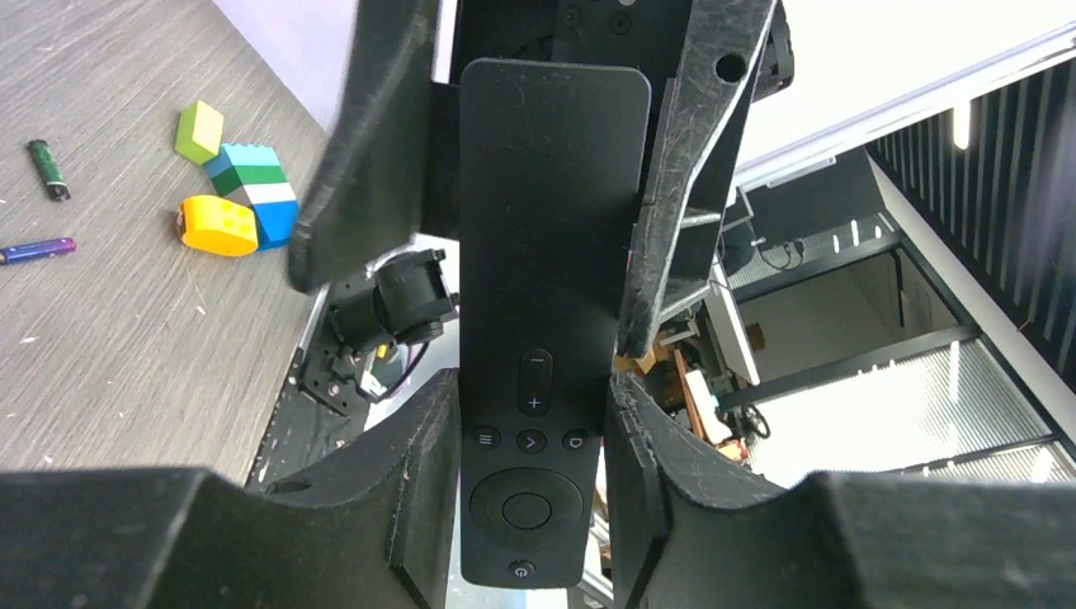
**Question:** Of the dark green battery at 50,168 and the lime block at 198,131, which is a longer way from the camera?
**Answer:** The lime block

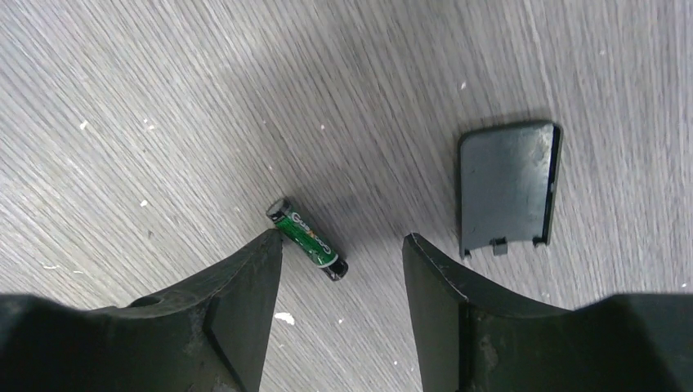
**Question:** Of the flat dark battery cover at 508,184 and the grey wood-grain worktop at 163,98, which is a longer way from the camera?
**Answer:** The flat dark battery cover

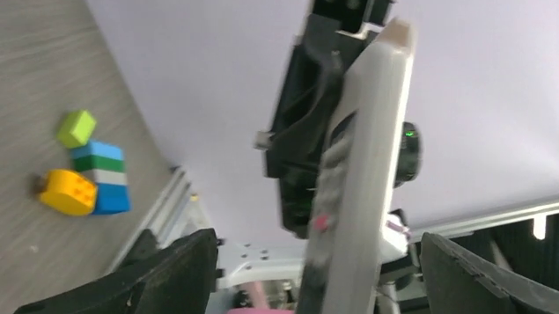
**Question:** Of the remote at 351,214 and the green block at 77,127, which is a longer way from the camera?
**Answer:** The green block

